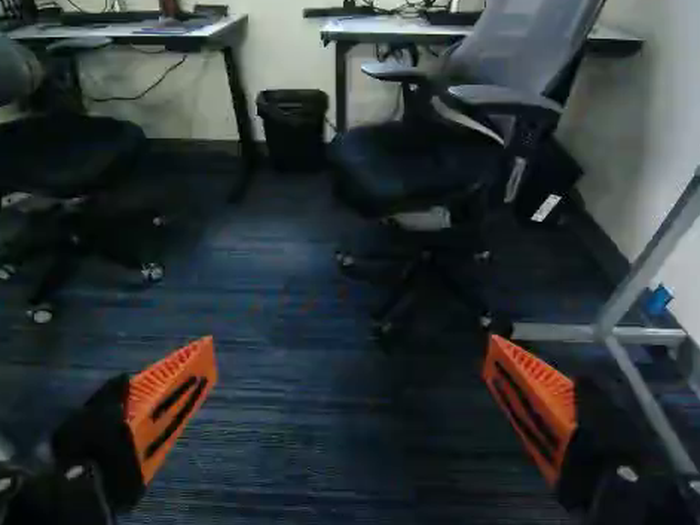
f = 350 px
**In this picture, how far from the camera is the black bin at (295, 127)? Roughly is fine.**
about 74 in

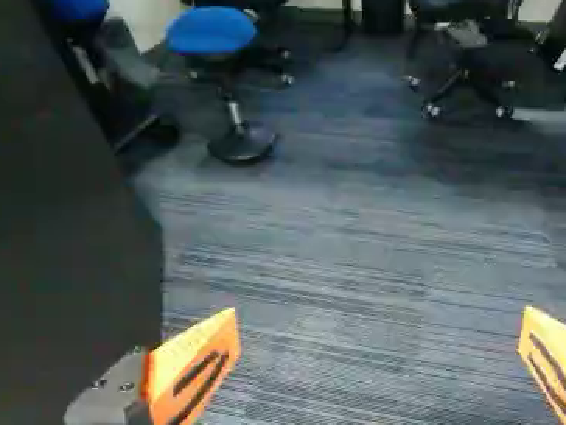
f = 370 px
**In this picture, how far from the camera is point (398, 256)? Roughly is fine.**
about 51 in

